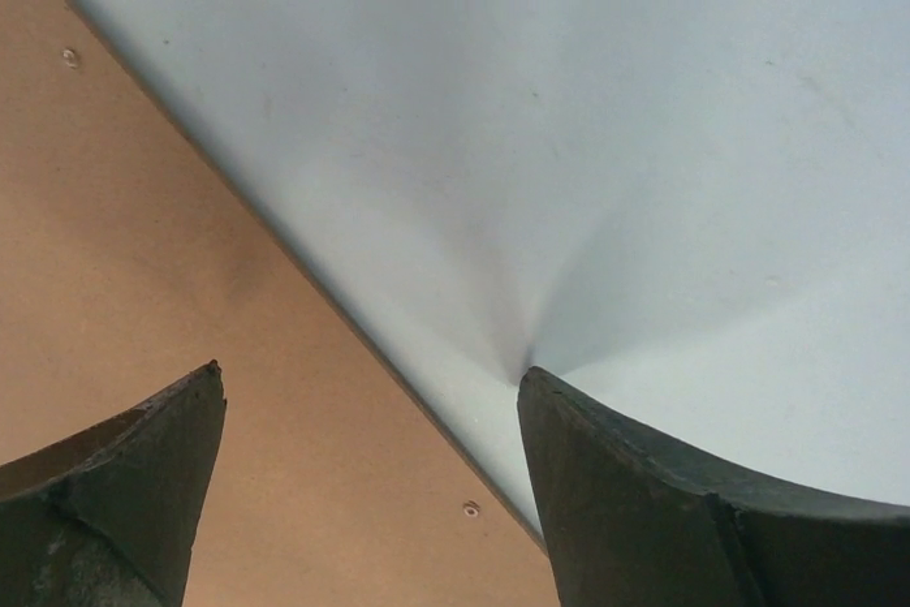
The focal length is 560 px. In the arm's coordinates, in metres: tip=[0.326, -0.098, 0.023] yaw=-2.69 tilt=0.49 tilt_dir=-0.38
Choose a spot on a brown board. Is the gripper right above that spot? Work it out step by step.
Brown board: at (51, 263)
Spot straight below the gripper: (384, 352)
Gap right in the image ~ -0.115 m
Gap up in the image ~ 0.011 m
Image right, in the arm's axes = (cos(yaw), sin(yaw)) = (cos(-2.69), sin(-2.69)) = (-0.900, -0.436)
Image up, in the arm's axes = (-sin(yaw), cos(yaw)) = (0.436, -0.900)
Move = gap right * image right + gap up * image up = -0.115 * (-0.900, -0.436) + 0.011 * (0.436, -0.900) = (0.108, 0.040) m
Target = tip + move = (0.326, -0.098) + (0.108, 0.040) = (0.434, -0.058) m
Distance to move = sqrt(0.108**2 + 0.040**2) = 0.115 m
Lined up (within 0.02 m)? 0.115 >= 0.02, so no
